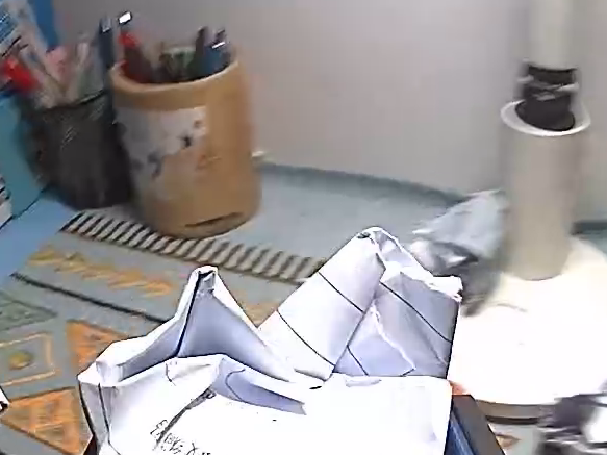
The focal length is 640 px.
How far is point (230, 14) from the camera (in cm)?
45.7
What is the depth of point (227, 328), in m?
0.11
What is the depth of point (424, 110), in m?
0.44
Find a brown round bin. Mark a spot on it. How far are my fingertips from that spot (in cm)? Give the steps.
Where the fingertips would meet: pixel (291, 421), depth ~ 12.9 cm
Brown round bin: pixel (188, 144), depth ~ 42.8 cm
Forward = object depth - fingertip depth = 42.8 - 12.9 = 29.9 cm
Right of the fingertips ~ -6.7 cm
Down from the fingertips ~ -10.5 cm
Total distance = sqrt(forward**2 + right**2 + down**2) = sqrt(29.9**2 + (-6.7)**2 + (-10.5)**2) = 32.4 cm
